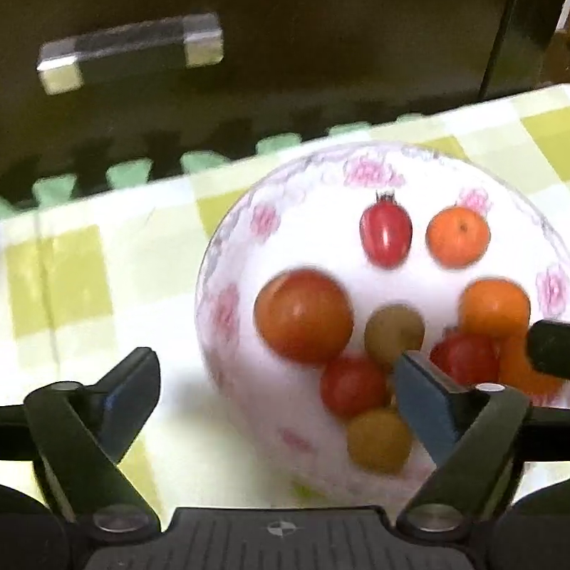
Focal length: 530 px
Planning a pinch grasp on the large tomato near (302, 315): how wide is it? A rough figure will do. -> 4 centimeters.
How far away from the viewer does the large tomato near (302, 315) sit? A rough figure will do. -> 21 centimeters.
